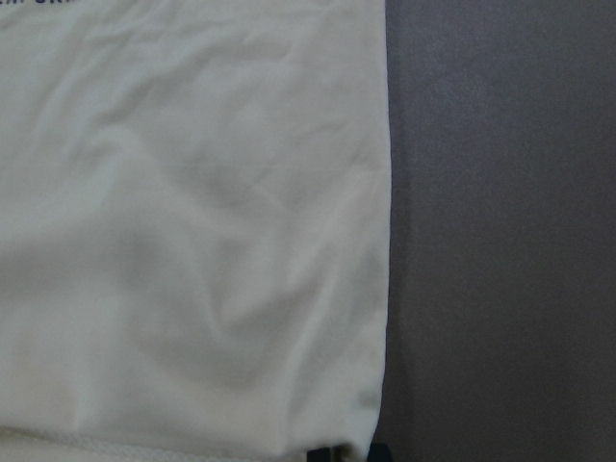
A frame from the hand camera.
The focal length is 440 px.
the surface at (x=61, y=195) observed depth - 186 mm.
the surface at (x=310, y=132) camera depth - 194 mm.
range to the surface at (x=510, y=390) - 161 mm.
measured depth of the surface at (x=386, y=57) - 203 mm.
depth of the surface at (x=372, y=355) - 162 mm.
